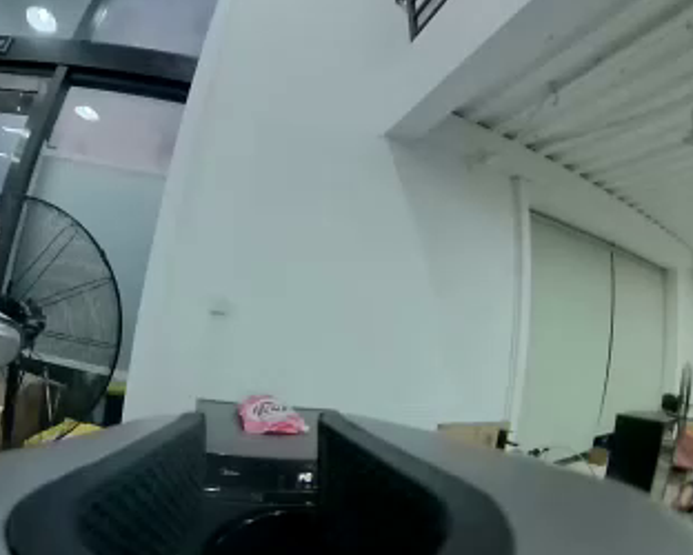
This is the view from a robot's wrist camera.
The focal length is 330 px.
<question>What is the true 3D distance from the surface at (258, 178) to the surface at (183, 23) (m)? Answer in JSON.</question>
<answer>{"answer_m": 1.52}</answer>
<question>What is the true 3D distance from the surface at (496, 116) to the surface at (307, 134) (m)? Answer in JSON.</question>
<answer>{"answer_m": 1.27}</answer>
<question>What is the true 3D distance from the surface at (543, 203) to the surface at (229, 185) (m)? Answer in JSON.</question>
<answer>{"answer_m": 2.46}</answer>
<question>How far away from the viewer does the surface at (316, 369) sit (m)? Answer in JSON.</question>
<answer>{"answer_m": 1.69}</answer>
